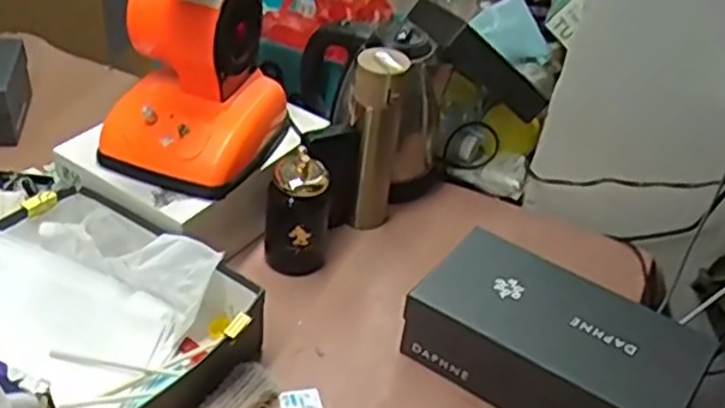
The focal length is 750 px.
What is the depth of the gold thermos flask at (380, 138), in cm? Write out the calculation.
Edges: (386, 47), (357, 228)
True size ≈ 23.9 cm
Apparent size = √((386 - 357)² + (228 - 47)²) = 183 px
Depth = focal length × true size / apparent size = 750 × 23.9 / 183 = 98.0 cm
